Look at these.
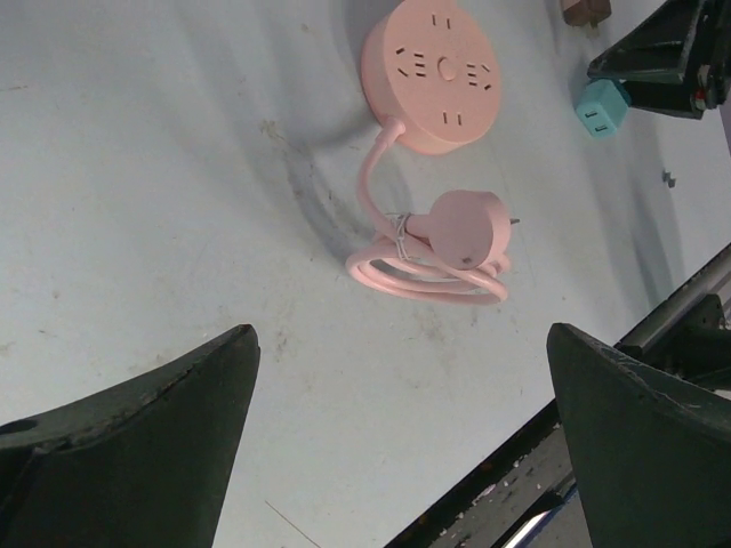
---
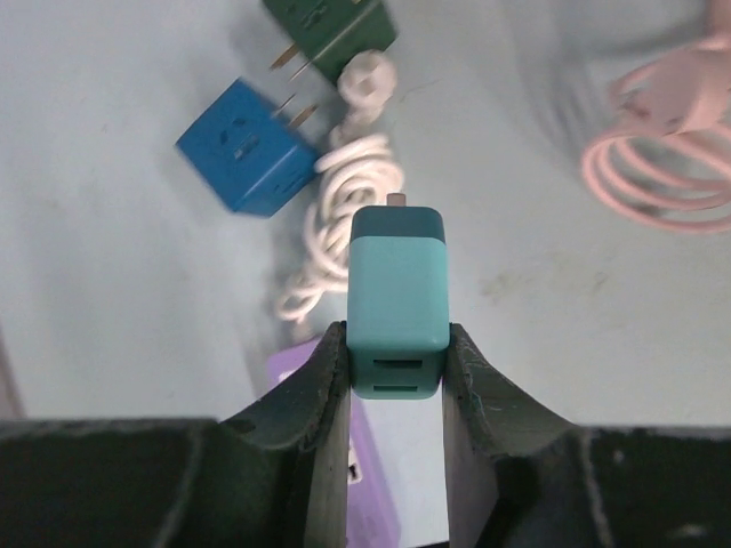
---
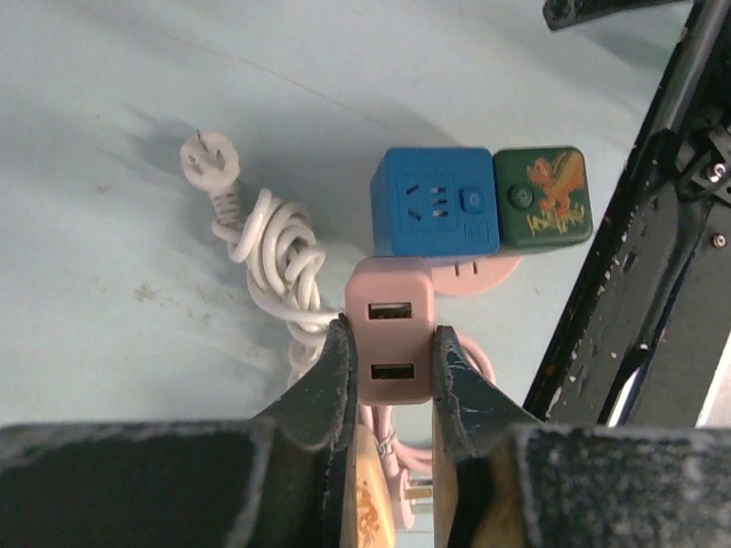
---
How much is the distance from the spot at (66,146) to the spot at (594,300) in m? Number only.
0.377
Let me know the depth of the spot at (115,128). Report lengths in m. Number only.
0.328
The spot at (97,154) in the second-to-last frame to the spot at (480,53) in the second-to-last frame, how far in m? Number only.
0.295
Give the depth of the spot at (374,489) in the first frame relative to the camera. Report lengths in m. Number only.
0.311
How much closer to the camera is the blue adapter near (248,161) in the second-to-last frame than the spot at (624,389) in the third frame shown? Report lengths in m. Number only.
0.058
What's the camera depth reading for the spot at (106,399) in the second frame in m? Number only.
0.403
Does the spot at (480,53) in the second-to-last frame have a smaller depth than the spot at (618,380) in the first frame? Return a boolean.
false
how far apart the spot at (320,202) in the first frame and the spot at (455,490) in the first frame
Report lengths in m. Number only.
0.222
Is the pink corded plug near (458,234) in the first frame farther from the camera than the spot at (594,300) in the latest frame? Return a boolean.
false
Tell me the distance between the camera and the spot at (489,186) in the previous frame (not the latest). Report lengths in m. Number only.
0.322
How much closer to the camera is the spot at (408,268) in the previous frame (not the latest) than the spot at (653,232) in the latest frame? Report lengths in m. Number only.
0.238
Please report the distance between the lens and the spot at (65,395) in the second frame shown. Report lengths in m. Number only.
0.412
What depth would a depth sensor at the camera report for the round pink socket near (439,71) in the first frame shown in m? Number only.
0.321
